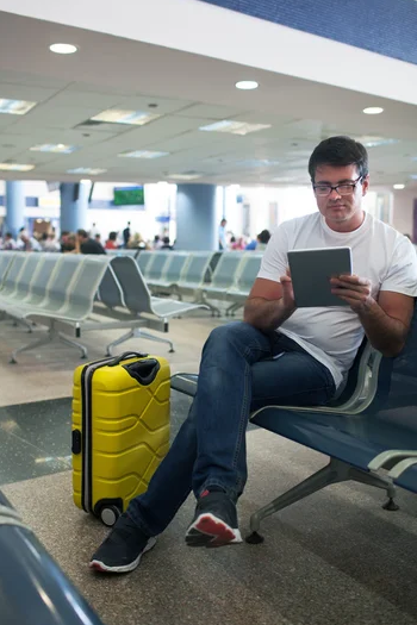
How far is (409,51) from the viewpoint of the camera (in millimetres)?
6473

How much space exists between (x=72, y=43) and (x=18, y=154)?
8497 millimetres

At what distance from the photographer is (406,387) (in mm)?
1958

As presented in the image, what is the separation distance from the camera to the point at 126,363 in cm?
208

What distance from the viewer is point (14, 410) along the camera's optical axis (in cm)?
344

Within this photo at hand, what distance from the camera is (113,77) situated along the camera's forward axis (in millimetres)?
6023

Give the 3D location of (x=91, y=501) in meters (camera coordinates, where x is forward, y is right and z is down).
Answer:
(2.01, -0.38, 0.62)

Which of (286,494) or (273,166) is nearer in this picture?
(286,494)

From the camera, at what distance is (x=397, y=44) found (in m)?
6.31

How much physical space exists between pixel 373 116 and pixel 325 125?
173 centimetres

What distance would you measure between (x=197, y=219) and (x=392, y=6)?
11778 millimetres

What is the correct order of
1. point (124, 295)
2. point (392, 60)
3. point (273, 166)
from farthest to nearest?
1. point (273, 166)
2. point (392, 60)
3. point (124, 295)

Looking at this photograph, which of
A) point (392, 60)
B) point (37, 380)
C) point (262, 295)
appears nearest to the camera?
point (262, 295)

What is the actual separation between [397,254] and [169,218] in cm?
2768

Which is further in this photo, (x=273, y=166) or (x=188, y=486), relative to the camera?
(x=273, y=166)

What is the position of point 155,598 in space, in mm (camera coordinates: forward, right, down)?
(1602, -138, 742)

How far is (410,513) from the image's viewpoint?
2166 mm

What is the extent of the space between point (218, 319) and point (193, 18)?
375cm

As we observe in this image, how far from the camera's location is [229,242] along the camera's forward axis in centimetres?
2119

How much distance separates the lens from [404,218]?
20.3 m

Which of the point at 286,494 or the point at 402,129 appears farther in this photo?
the point at 402,129

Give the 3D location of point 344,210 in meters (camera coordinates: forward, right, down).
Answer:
(1.99, 0.43, -0.32)

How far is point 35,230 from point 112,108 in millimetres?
14238
